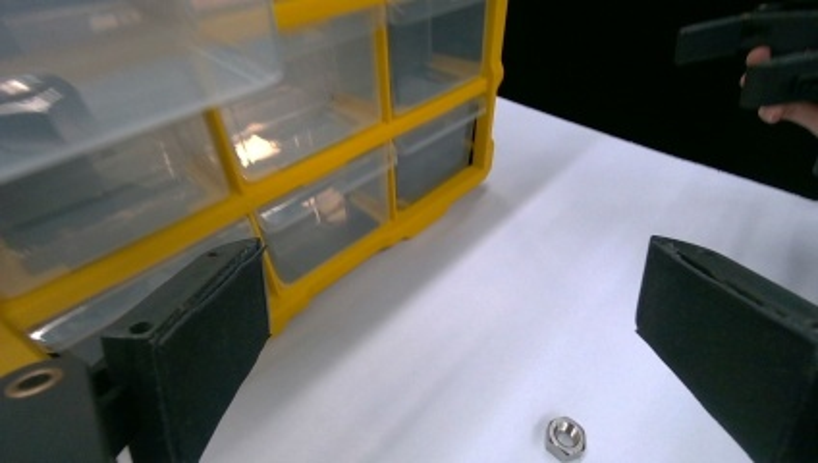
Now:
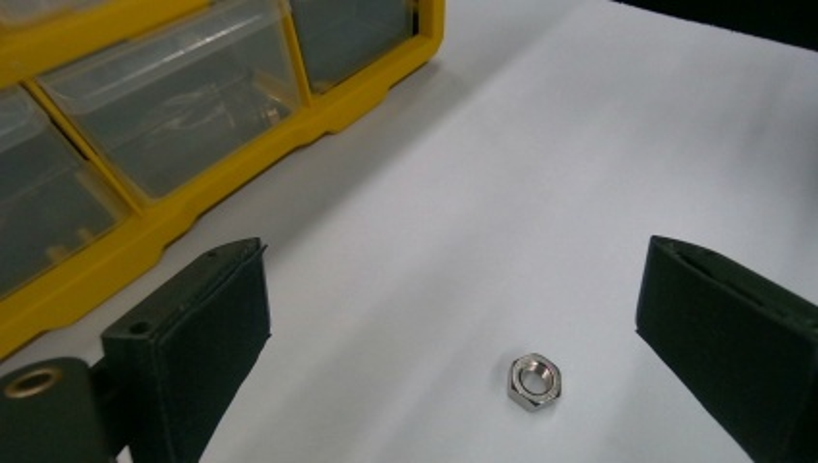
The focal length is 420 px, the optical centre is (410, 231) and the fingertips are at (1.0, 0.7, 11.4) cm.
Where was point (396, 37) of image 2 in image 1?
[456, 167]
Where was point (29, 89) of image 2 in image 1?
[250, 218]
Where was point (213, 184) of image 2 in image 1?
[324, 275]
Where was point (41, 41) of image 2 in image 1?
[263, 190]
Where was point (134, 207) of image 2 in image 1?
[276, 289]
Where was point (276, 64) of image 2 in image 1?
[376, 190]
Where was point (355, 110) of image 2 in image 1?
[425, 222]
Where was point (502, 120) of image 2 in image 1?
[537, 235]
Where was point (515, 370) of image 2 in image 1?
[551, 428]
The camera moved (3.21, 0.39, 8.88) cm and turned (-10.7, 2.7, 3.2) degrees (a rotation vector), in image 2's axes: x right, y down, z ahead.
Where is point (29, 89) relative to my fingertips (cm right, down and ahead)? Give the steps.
Match in image 1: (250, 218)
Lens distortion: small
Corrected for the turn = (250, 218) rotated by (10.7, -2.7, -3.2) degrees = (220, 147)
Shift in x = 220 - 29 = 191 px
Pixels from centre = 220 - 410 = -190 px
Depth = (focal length * move right - pixels from centre * move ahead) / shift = (420 * 3.21 - (-190) * 8.88) / 191 = (1348.2 - (-1687.2)) / 191 = 3035.4 / 191 = 15.9 cm
Right of the camera ~ -14.6 cm
Down from the camera ~ -5.4 cm
Offset = (right, down, depth) - fingertips = (-14.6, -5.4, 15.9) - (1.0, 0.7, 11.4) = (-15.6, -6.1, 4.5) cm
Would the fingertips close on that exact spot? no
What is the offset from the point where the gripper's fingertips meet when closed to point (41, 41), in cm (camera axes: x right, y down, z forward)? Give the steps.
Match in image 1: (263, 190)
Lens distortion: small
Corrected for the turn = (263, 190) rotated by (10.7, -2.7, -3.2) degrees = (230, 116)
Shift in x = 230 - 41 = 189 px
Pixels from centre = 230 - 410 = -180 px
Depth = (focal length * move right - pixels from centre * move ahead) / shift = (420 * 3.21 - (-180) * 8.88) / 189 = (1348.2 - (-1598.4)) / 189 = 2946.6 / 189 = 15.6 cm
Right of the camera = (x - centre x) * depth / focal length = (41 - 410) * 15.6 / 420 = -13.7 cm
Down from the camera = (y - centre y) * depth / focal length = (41 - 231) * 15.6 / 420 = -7.1 cm
Offset = (right, down, depth) - fingertips = (-13.7, -7.1, 15.6) - (1.0, 0.7, 11.4) = (-14.7, -7.8, 4.2) cm
Would the fingertips close on that exact spot? no
